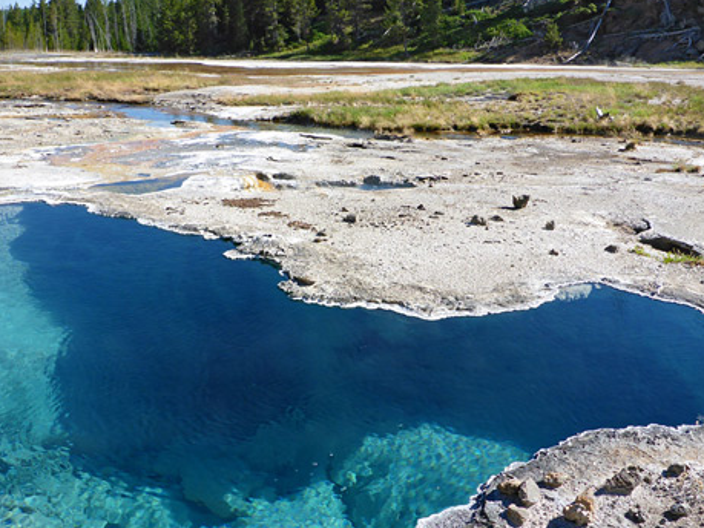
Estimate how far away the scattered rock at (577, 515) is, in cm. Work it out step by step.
Opposite edges: (562, 514), (593, 514)
Real size ≈ 27.3 cm
Size in the image = 593 − 562 = 31 px
Focal length ≈ 620 px
Depth = focal length × real size ÷ size in the image = 620 × 27.3 ÷ 31 = 546.0 cm
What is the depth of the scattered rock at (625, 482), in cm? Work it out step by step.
Opposite edges: (608, 494), (639, 467)
Real size ≈ 38.7 cm
Size in the image = √((639 − 608)² + (494 − 467)²) = 41 px
Depth = focal length × real size ÷ size in the image = 620 × 38.7 ÷ 41 = 585.2 cm
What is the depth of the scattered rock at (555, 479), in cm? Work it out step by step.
Opposite edges: (541, 480), (566, 480)
Real size ≈ 24.8 cm
Size in the image = 566 − 541 = 25 px
Depth = focal length × real size ÷ size in the image = 620 × 24.8 ÷ 25 = 615.0 cm
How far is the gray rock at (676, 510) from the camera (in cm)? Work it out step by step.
Opposite edges: (664, 516), (688, 506)
Real size ≈ 23.7 cm
Size in the image = √((688 − 664)² + (516 − 506)²) = 26 px
Depth = focal length × real size ÷ size in the image = 620 × 23.7 ÷ 26 = 565.2 cm
